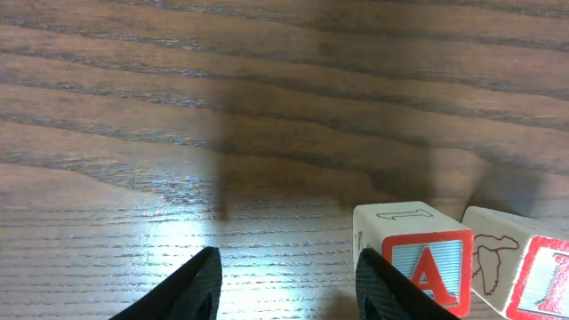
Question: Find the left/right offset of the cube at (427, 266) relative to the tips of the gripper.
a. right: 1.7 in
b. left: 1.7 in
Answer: a. right: 1.7 in

